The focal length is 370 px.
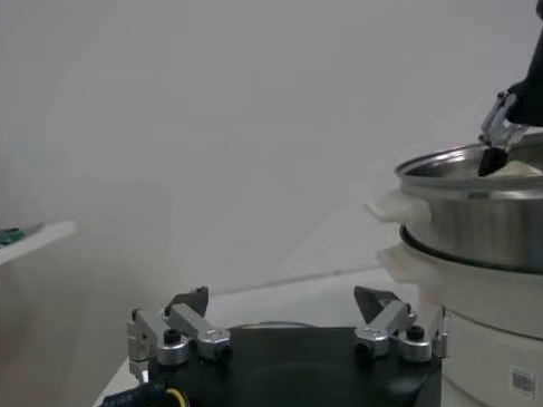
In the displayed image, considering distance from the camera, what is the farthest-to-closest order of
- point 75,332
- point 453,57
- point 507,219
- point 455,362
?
point 75,332 > point 453,57 > point 455,362 > point 507,219

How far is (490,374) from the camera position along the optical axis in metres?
0.313

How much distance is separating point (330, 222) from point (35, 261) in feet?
2.048

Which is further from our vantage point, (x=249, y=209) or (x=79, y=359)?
(x=79, y=359)

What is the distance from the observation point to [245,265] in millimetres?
734

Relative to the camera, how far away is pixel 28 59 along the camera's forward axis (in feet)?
2.263

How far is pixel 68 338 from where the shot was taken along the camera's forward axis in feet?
2.582

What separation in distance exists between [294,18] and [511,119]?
0.418 m

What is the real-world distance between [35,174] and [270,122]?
1.604ft

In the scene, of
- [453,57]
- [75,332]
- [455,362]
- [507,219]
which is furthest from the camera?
[75,332]

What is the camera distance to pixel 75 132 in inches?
27.90

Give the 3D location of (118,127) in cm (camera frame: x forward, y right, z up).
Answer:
(70.2, -29.6, 14.6)

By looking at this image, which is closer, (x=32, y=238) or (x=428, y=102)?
(x=32, y=238)

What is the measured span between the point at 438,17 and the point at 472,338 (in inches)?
21.47

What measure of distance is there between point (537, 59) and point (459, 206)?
0.176 metres

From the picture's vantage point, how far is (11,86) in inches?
27.57

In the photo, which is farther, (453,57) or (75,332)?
(75,332)

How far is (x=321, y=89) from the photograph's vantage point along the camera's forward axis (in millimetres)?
668

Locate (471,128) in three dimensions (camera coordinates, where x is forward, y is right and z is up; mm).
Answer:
(663, 354, 132)

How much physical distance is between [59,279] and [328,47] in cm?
71.3

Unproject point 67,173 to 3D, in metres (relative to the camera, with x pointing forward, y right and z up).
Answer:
(0.724, -0.411, 0.060)

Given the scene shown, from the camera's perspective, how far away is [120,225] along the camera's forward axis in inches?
28.98

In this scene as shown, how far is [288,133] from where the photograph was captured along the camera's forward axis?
2.249 ft
